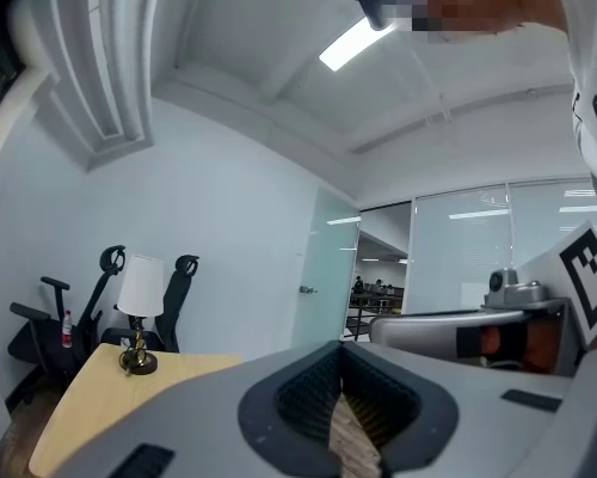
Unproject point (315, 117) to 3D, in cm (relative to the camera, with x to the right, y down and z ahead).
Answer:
(19.3, -180.0, 243.7)

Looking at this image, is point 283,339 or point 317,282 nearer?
point 283,339

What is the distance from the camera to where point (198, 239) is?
5.194 ft

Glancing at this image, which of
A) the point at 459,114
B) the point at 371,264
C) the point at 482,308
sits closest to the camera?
the point at 482,308

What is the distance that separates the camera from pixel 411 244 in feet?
5.865

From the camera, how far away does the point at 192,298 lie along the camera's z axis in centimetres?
149.9

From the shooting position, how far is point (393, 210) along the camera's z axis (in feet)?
9.306

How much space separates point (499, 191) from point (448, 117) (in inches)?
37.19

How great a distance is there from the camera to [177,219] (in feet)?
4.918

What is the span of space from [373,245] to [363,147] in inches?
80.09

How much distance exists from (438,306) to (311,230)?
1663 mm

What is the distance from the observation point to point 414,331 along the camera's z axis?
90 mm

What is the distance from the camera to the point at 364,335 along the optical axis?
9.985 ft

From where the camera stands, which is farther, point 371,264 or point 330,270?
point 371,264

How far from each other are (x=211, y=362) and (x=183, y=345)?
111.7cm

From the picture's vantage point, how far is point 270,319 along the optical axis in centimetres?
184.1

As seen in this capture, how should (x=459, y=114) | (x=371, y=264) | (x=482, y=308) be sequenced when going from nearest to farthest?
1. (x=482, y=308)
2. (x=459, y=114)
3. (x=371, y=264)

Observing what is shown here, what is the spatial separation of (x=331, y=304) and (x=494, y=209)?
7.187 ft

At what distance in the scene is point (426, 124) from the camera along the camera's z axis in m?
1.882

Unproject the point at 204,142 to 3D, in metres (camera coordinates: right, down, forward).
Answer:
(-0.942, -0.940, 1.649)

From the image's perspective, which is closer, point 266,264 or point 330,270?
point 266,264

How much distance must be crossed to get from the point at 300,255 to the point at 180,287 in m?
1.266

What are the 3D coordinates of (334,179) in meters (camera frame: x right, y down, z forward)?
(0.526, -0.899, 2.629)
